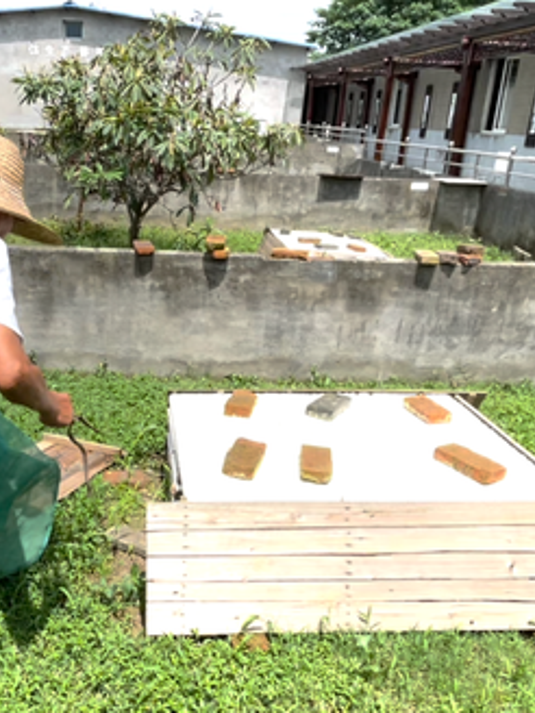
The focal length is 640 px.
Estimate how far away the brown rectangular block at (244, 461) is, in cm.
280.7
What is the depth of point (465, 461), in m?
2.860
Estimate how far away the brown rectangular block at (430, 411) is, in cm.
334.1
